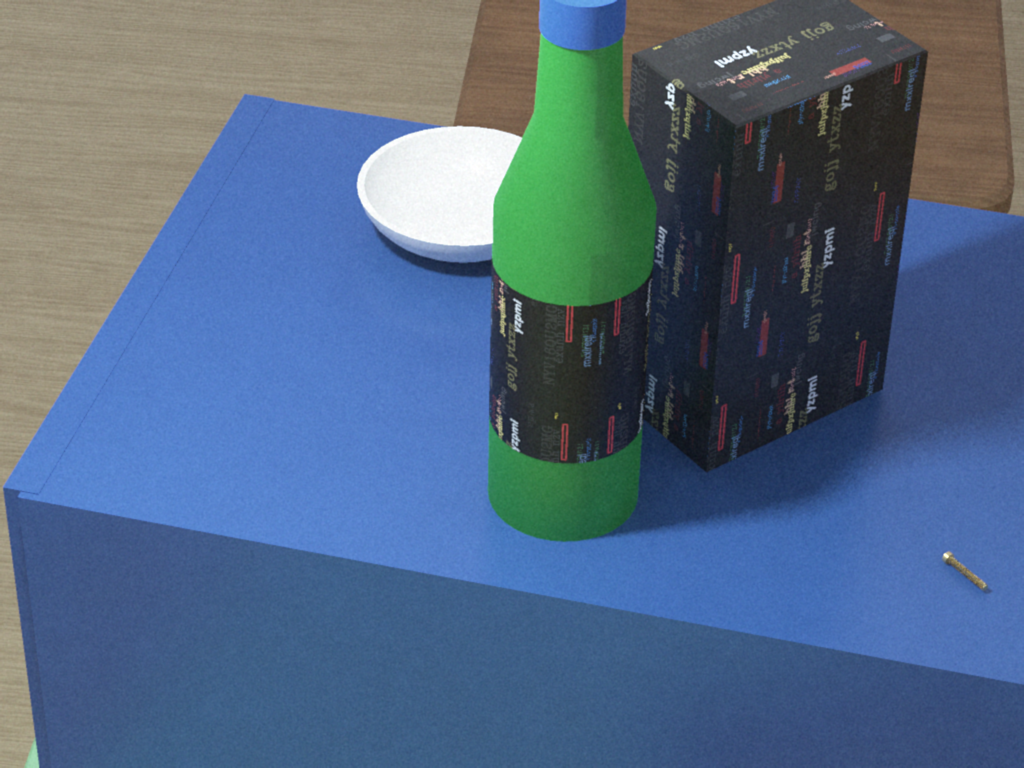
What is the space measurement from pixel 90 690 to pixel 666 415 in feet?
0.875

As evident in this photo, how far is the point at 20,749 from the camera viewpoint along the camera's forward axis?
2214 mm

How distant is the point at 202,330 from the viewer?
115.1 centimetres

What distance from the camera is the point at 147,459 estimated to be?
3.555 ft

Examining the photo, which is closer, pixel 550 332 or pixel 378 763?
pixel 550 332

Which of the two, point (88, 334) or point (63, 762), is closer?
point (63, 762)

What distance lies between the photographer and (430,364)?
1.135 m

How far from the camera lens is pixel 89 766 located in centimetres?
115.4

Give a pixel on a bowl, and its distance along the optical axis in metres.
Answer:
(438, 190), 1.228 metres

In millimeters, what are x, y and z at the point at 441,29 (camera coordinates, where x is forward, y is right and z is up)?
(3114, -82, 410)

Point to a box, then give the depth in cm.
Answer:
[773, 217], 102.1 cm

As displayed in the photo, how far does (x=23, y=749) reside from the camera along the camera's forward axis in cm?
221.5

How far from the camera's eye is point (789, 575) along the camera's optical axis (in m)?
1.037

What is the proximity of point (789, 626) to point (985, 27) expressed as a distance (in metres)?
1.329

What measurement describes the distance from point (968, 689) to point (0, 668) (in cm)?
142.6

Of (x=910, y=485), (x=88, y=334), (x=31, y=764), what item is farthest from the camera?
(x=88, y=334)

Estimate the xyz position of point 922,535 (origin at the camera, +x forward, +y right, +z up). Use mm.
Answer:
(1057, 161, -59)

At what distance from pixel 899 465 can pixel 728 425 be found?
7.4 centimetres

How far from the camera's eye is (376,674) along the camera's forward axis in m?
1.075
